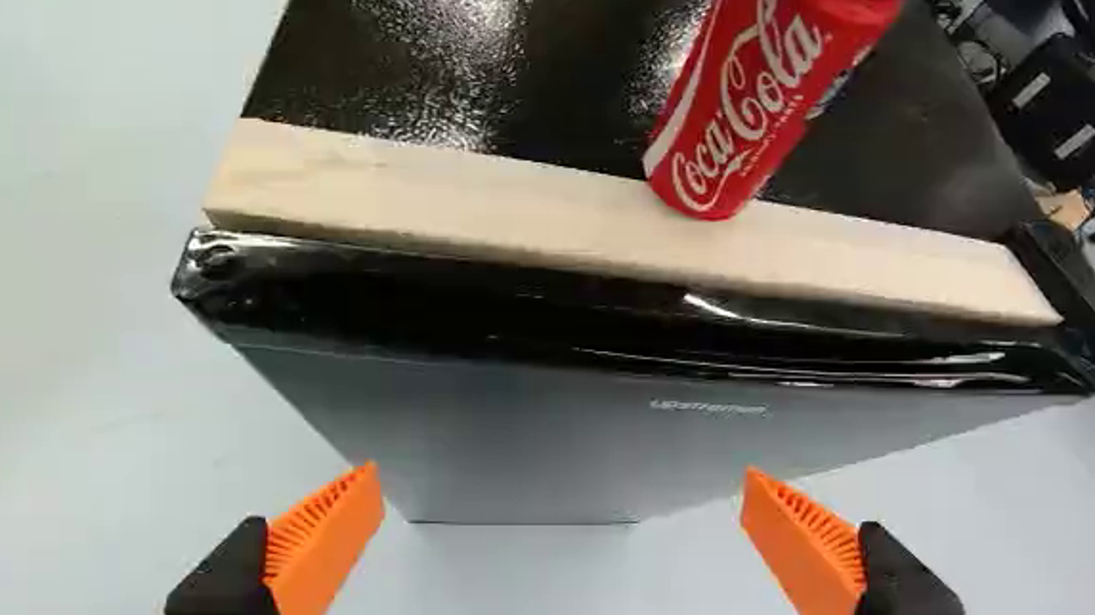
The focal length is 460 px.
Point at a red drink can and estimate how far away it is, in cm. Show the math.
Pixel: (761, 71)
Edge pixels: (708, 12), (824, 103)
Size in the image = √((824 - 708)² + (103 - 12)²) = 147 px
Real size ≈ 5.4 cm
Distance = focal length × real size / size in the image = 460 × 5.4 / 147 = 16.9 cm
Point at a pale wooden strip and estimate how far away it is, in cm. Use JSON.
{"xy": [513, 212], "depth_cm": 21.7}
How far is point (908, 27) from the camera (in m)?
0.367
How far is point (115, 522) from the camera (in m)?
0.725
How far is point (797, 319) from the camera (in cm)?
22.7
